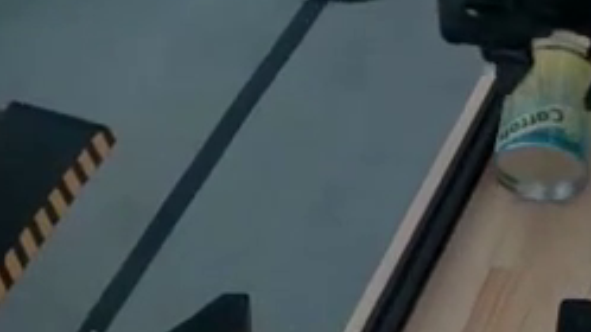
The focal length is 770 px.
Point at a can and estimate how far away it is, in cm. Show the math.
Location: (544, 117)
Edges: (502, 112), (590, 119)
Apparent size = √((590 - 502)² + (119 - 112)²) = 88 px
Physical size ≈ 6.0 cm
Depth = focal length · physical size / apparent size = 770 · 6.0 / 88 = 52.5 cm
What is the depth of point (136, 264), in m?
1.821
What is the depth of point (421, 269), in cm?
55.4
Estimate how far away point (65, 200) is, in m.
2.009
